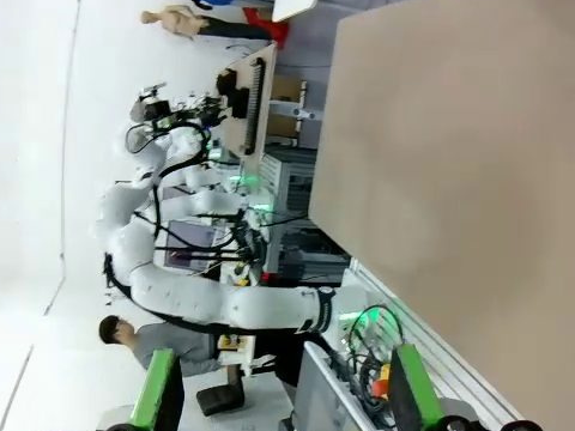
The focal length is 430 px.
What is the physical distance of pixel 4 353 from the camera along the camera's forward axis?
10.794 feet

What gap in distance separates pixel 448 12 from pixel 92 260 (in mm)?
5235

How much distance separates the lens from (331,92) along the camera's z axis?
3.950ft

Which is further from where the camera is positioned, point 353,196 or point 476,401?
point 353,196

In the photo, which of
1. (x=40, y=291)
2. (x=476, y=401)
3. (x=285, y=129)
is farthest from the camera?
(x=40, y=291)

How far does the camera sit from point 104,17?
4419 mm

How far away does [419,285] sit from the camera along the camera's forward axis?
0.75 meters

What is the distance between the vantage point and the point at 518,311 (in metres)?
0.52

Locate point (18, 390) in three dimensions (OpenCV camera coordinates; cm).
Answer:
(-224.6, 144.0, 291.8)

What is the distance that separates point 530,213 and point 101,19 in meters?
5.16

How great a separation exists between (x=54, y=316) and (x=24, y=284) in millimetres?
920

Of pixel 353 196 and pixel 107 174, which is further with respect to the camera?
pixel 107 174

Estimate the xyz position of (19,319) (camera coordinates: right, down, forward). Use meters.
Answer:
(-2.866, 1.076, 3.931)

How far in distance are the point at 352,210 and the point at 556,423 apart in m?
0.69

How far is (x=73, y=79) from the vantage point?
14.698ft

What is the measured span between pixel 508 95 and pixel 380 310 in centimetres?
69.9

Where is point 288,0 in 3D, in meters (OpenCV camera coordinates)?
(0.010, -0.944, 1.745)

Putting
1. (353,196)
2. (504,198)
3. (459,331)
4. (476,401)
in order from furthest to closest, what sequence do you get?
1. (353,196)
2. (476,401)
3. (459,331)
4. (504,198)

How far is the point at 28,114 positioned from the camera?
14.331 feet

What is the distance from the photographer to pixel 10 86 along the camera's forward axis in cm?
420.1

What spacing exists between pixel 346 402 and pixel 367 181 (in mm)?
613

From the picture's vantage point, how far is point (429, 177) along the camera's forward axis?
2.455ft

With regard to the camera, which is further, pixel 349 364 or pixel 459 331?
pixel 349 364
